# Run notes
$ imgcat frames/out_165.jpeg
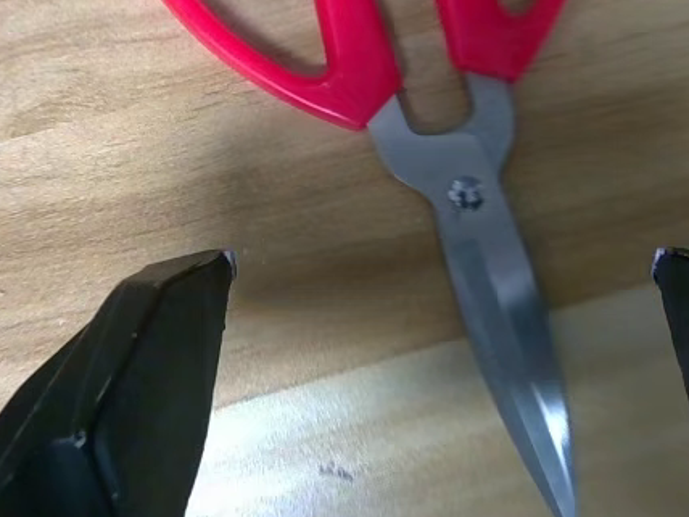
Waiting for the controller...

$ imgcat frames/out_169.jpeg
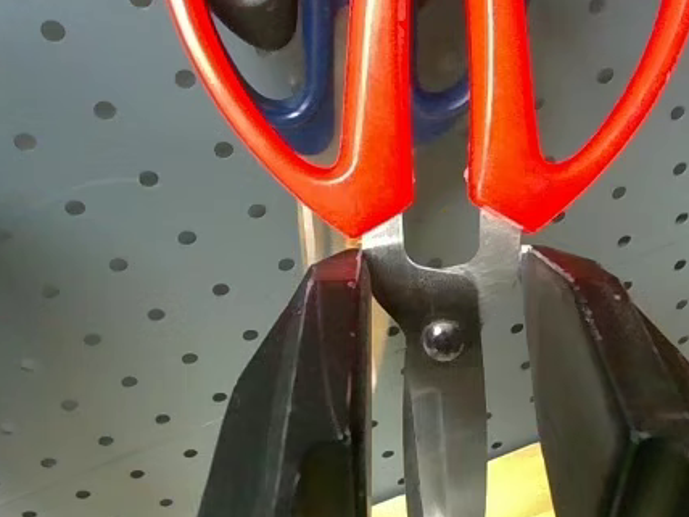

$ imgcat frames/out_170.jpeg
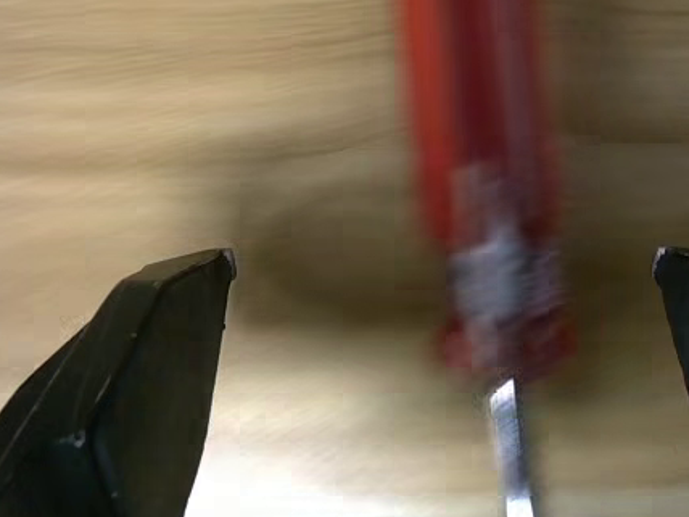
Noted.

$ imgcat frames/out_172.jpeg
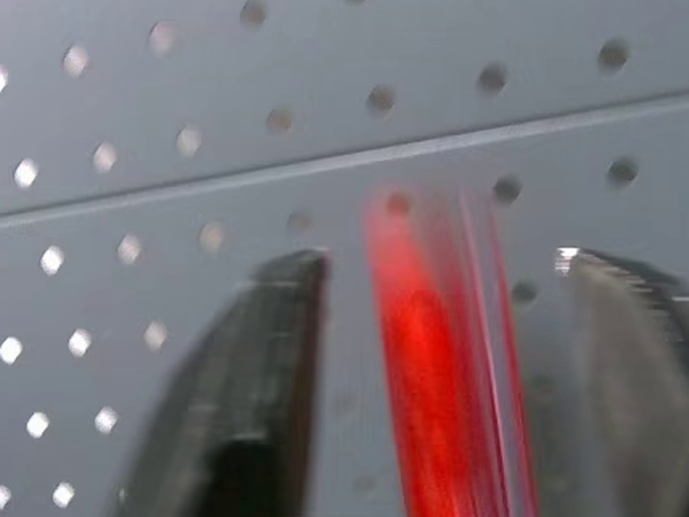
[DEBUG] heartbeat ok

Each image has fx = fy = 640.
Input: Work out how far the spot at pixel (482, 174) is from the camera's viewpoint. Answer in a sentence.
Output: Its depth is about 14.5 cm.
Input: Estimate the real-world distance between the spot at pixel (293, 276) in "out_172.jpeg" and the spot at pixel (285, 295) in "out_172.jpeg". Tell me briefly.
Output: About 0.5 cm.
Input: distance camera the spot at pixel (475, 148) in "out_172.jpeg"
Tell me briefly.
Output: Around 14.5 cm.
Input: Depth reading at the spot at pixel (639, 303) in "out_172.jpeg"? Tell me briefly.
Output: Depth: 7.9 cm.
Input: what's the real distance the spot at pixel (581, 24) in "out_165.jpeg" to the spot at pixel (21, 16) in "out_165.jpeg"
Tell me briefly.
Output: ~10.9 cm
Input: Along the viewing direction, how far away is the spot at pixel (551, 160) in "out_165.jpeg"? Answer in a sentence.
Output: Its depth is about 12.0 cm.
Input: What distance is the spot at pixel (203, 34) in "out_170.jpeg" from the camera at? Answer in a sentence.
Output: It's about 11.4 cm away.
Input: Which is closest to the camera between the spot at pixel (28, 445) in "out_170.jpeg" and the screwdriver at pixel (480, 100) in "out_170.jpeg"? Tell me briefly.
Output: Closer: the spot at pixel (28, 445) in "out_170.jpeg"
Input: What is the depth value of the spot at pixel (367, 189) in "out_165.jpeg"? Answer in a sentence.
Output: It's 12.1 cm away.
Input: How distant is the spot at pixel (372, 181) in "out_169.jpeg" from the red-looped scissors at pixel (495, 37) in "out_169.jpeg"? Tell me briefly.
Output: approx 2.8 cm
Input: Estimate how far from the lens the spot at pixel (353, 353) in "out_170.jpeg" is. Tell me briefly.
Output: About 11.5 cm.
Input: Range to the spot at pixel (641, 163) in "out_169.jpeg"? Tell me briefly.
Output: Close to 21.5 cm.
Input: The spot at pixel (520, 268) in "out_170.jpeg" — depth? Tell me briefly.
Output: Roughly 9.6 cm from the viewpoint.
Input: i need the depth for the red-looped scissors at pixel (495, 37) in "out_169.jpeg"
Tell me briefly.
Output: 9.1 cm.
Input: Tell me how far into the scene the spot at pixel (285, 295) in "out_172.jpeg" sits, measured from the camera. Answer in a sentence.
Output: It's roughly 8.3 cm from the lens.
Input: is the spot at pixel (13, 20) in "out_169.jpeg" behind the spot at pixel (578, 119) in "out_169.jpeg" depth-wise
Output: No.
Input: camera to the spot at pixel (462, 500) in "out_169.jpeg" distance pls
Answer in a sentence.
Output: It's 12.2 cm away.
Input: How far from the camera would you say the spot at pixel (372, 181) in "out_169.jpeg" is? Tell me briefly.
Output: Roughly 9.7 cm from the viewpoint.
